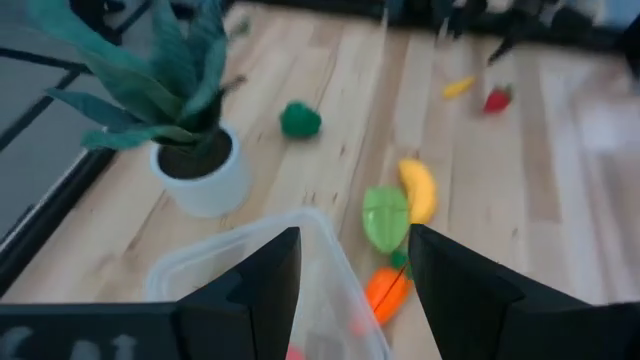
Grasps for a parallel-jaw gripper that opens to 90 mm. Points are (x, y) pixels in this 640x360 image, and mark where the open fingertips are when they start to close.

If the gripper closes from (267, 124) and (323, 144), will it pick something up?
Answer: No

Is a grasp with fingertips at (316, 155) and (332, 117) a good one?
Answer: No

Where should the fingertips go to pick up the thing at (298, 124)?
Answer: [[273, 117], [328, 137]]

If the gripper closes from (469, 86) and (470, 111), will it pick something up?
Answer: No

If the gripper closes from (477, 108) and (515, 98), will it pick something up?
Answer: Yes

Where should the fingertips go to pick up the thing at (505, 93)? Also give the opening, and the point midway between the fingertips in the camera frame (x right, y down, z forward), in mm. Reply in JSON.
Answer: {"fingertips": [[480, 96], [514, 110]], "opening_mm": 51, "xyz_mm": [262, -121, 486]}

